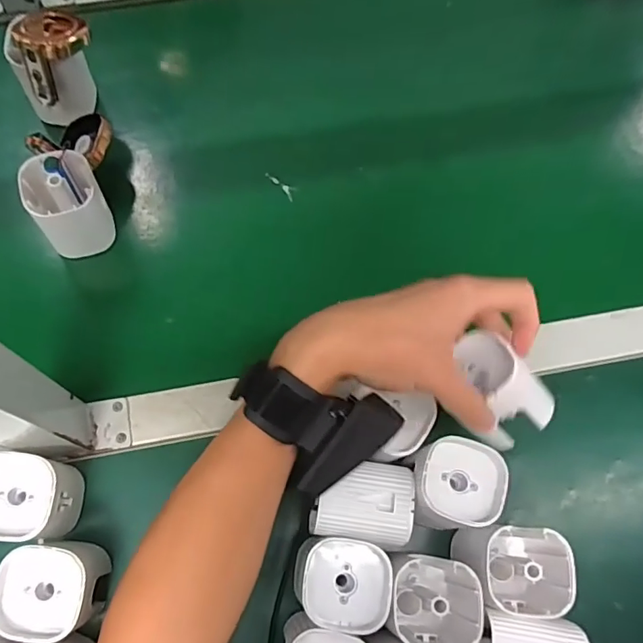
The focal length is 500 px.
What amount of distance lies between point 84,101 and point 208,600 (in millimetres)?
437

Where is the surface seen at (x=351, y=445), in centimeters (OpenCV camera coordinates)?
(1.6, 7.5, 28.6)

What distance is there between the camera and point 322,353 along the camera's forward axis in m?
0.269

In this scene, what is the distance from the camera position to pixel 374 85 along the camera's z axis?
26.67 inches

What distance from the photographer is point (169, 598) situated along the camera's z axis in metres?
0.254

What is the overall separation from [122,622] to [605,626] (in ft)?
1.112

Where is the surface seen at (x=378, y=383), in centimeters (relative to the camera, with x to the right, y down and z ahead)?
(3.0, 3.8, 28.7)

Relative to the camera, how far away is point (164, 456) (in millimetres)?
367

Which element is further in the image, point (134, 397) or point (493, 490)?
point (134, 397)

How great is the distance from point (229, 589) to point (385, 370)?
0.158 meters

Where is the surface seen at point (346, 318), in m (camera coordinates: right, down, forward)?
(0.011, 0.002, 0.274)

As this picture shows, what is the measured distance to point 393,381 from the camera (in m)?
0.287

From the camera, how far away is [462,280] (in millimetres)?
306

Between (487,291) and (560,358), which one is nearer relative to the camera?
(487,291)

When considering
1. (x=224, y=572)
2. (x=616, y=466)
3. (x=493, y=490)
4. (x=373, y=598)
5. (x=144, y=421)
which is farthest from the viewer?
(x=616, y=466)

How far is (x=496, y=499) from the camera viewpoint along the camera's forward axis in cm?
32.8

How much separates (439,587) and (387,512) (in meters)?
0.077

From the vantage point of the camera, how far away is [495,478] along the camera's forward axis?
0.336 metres

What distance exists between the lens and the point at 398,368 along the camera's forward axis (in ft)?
0.930

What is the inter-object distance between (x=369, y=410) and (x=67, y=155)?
304 millimetres

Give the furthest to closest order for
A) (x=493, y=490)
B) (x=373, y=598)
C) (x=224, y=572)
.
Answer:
(x=493, y=490) > (x=373, y=598) > (x=224, y=572)

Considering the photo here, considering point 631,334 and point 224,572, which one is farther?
point 631,334

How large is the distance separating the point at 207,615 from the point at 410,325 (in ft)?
0.657
